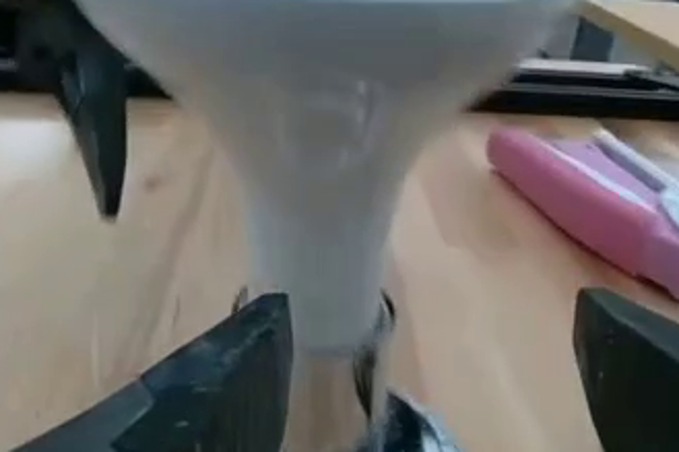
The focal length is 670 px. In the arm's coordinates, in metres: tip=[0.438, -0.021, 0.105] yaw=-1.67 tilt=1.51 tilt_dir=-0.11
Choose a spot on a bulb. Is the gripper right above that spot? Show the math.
Bulb: pixel (320, 56)
Where the gripper would land: (432, 333)
Error right in the image ≈ -0.021 m
Error up in the image ≈ -0.003 m
Image right, in the arm's axes = (cos(yaw), sin(yaw)) = (cos(-1.67), sin(-1.67)) = (-0.099, -0.995)
Image up, in the arm's axes = (-sin(yaw), cos(yaw)) = (0.995, -0.099)
Move = error right × image right + error up × image up = -0.021 × (-0.099, -0.995) + (-0.003) × (0.995, -0.099) = (-0.001, 0.021) m
Goal = tip + move = (0.438, -0.021) + (-0.001, 0.021) = (0.437, 0.000) m
Distance to move = √((-0.001)² + 0.021²) = 0.021 m
Lined up (within 0.02 m)? 0.021 ≥ 0.02, so no
